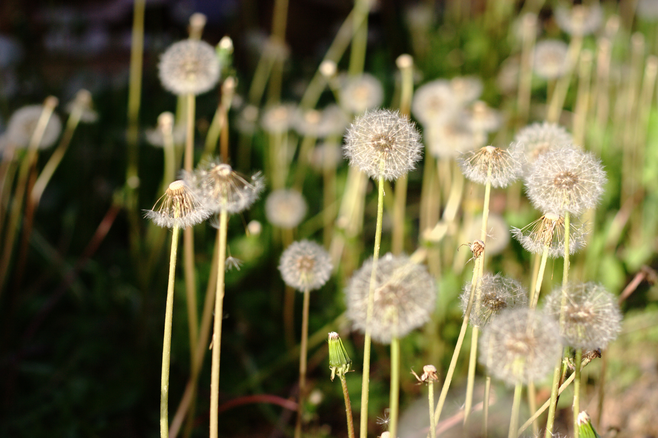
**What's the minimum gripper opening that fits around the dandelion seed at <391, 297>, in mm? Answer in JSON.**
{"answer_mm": 46}

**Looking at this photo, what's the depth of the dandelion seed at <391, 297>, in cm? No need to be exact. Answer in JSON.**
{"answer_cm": 33}

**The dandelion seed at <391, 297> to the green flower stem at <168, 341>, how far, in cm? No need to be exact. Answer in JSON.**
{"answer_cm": 12}

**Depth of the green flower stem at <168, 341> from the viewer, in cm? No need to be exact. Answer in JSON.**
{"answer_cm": 34}

